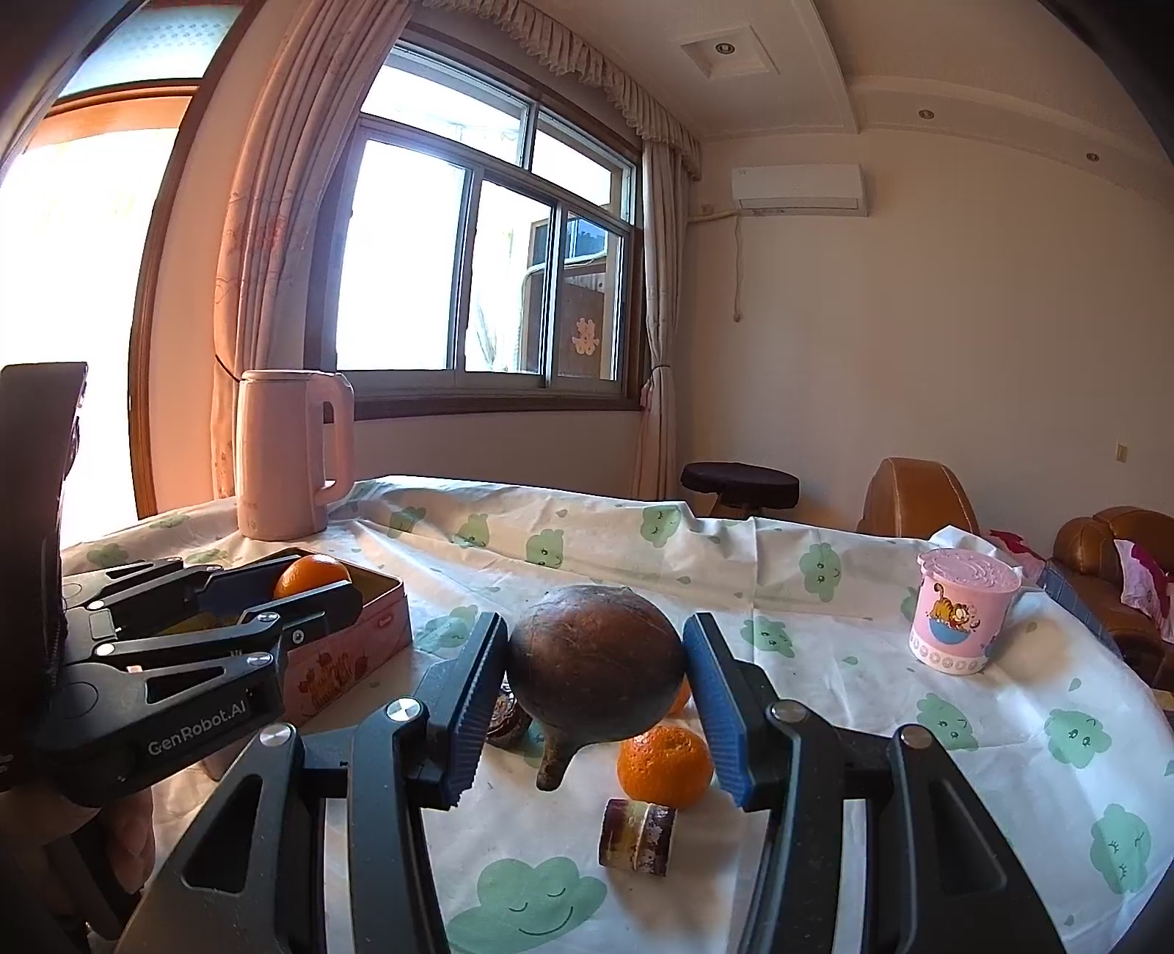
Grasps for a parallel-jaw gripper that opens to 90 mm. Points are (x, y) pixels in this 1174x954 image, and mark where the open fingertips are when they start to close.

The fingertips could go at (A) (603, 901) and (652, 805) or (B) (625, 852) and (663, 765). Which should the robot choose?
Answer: A

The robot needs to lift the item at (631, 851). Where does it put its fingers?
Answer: [[575, 837], [690, 860]]

